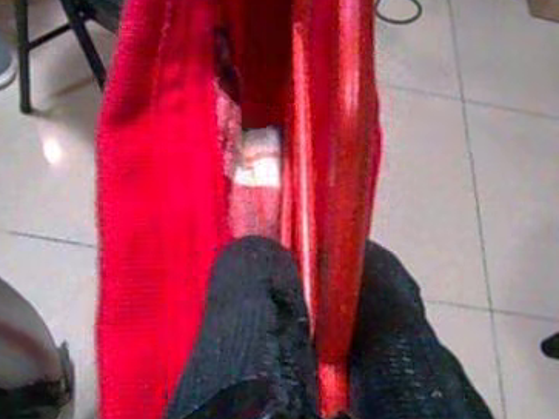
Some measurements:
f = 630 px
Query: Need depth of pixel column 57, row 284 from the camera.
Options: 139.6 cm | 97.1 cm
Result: 97.1 cm
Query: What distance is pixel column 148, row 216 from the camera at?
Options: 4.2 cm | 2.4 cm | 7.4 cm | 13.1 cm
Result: 13.1 cm
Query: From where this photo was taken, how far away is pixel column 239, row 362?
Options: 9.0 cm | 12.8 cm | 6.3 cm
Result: 6.3 cm
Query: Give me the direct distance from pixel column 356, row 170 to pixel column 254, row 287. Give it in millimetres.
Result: 19 mm.
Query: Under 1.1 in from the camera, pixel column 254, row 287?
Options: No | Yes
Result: No
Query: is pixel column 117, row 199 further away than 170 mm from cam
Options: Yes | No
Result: No
